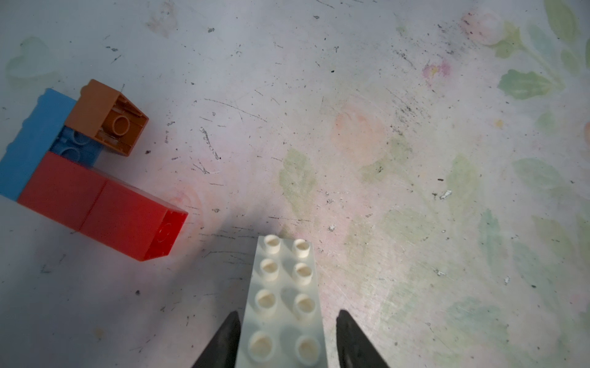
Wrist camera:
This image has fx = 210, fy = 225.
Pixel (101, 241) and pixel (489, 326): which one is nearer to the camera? Pixel (101, 241).
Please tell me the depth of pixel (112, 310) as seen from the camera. 136 mm.
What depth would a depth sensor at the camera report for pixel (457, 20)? 187 mm.
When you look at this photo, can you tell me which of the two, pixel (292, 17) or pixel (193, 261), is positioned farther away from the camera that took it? Pixel (292, 17).
